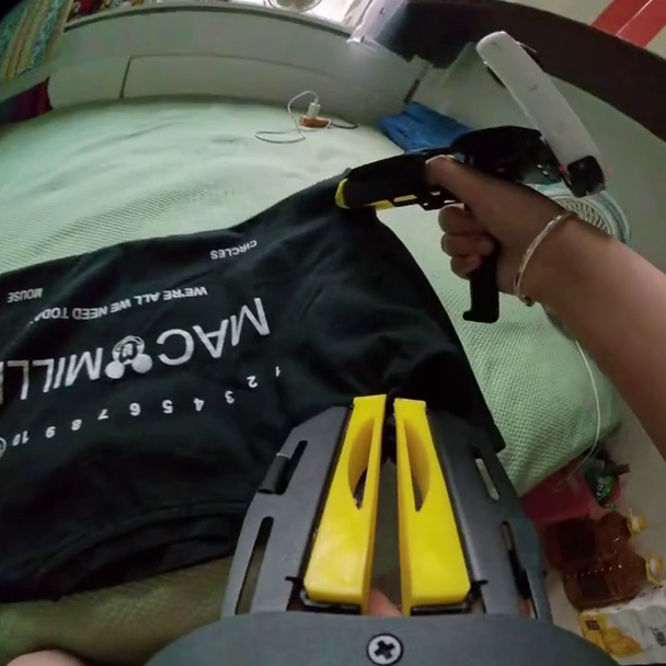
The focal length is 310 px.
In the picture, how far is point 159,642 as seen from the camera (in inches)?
5.50

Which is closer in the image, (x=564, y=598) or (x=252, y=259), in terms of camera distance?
(x=252, y=259)

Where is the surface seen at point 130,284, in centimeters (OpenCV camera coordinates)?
(-23.9, -7.0, 33.2)

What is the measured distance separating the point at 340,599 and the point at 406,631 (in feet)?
0.062

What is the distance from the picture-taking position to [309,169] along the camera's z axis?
2.429 ft

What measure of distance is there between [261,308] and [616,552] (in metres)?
1.240

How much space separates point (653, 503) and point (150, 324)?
1323 millimetres

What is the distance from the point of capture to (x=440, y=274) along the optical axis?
540mm

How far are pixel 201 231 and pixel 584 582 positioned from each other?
1.483 metres

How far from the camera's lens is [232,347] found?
30.7 centimetres

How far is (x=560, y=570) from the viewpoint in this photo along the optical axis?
2.240 ft

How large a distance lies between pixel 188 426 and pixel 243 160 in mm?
653

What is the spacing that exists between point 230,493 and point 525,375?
0.475 metres

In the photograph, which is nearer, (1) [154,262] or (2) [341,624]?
(2) [341,624]

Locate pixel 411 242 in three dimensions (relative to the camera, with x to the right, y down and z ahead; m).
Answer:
(0.143, -0.179, 0.580)

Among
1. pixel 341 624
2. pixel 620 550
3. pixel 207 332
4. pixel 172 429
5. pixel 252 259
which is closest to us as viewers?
pixel 341 624

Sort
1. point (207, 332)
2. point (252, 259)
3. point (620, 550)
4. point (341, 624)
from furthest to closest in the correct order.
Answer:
point (620, 550)
point (252, 259)
point (207, 332)
point (341, 624)

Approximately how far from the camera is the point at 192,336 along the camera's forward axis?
305 millimetres

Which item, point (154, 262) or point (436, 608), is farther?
point (154, 262)

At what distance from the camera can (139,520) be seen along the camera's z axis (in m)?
0.173

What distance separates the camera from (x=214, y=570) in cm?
17.5

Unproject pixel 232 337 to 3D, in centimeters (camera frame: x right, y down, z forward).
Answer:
(-10.3, 0.2, 31.4)

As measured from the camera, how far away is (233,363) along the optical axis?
29.6cm
